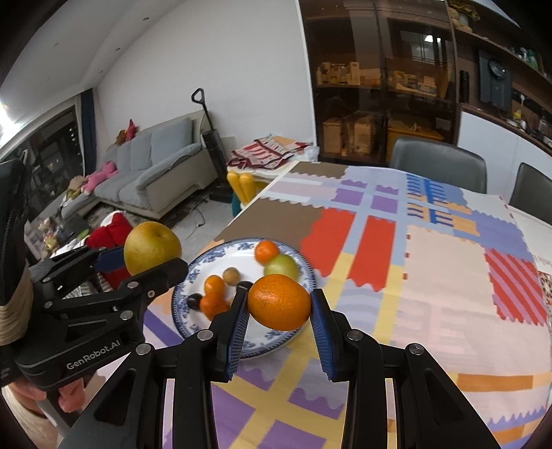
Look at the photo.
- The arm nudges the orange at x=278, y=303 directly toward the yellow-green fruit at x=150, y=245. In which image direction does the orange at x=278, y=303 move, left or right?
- Left
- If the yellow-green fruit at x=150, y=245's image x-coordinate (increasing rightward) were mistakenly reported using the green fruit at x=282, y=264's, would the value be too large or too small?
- Too large
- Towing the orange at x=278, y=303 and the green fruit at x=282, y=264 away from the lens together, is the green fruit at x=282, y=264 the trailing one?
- No
